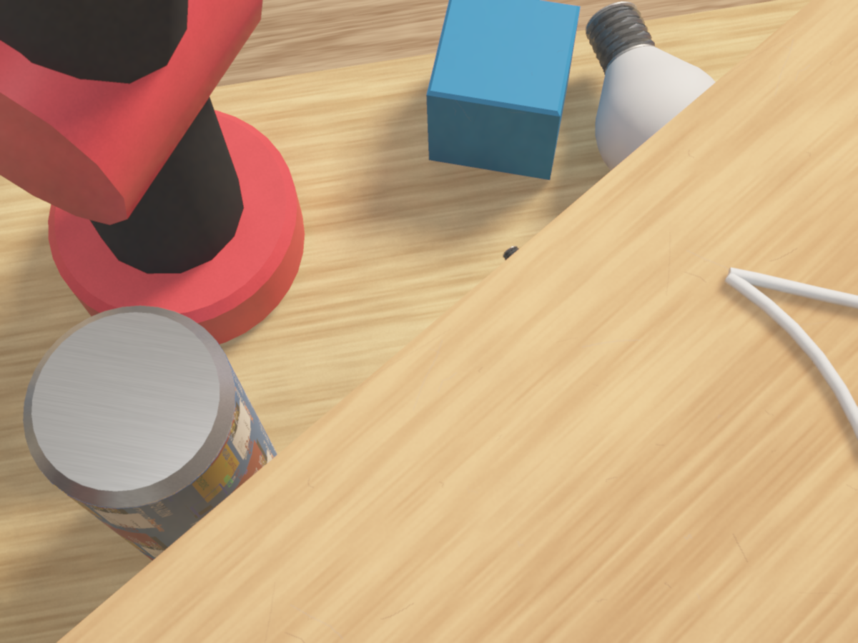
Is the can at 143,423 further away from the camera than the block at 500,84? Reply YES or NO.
NO
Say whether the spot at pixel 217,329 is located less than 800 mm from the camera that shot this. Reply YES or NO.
YES
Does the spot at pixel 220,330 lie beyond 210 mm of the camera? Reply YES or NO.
YES
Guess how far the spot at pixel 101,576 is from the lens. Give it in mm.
Approx. 455 mm
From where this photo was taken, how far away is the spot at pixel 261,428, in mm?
Approx. 415 mm
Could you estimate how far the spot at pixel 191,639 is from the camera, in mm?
Approx. 253 mm
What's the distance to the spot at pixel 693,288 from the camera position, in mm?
Approx. 282 mm
